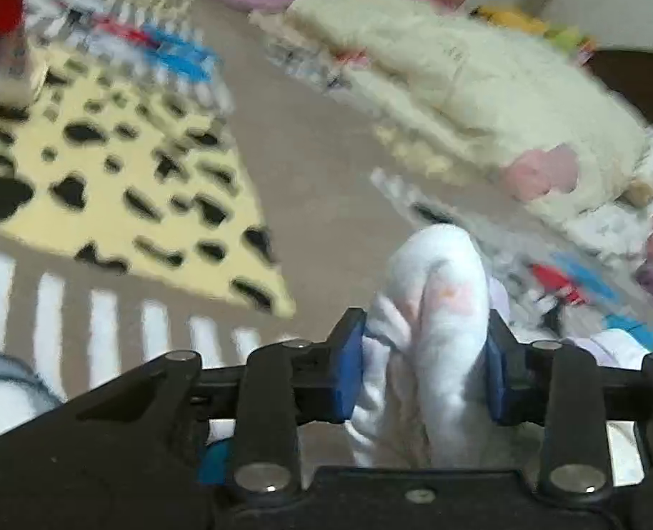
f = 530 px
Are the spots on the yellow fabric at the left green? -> No, the spots on the yellow fabric are black.
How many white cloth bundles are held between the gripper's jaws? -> There is one white cloth bundle between the jaws.
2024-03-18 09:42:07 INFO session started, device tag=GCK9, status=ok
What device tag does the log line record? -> The device tag recorded is GCK9.
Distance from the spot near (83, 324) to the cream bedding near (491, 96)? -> 33.1 inches
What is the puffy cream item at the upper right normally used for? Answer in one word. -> Sleeping
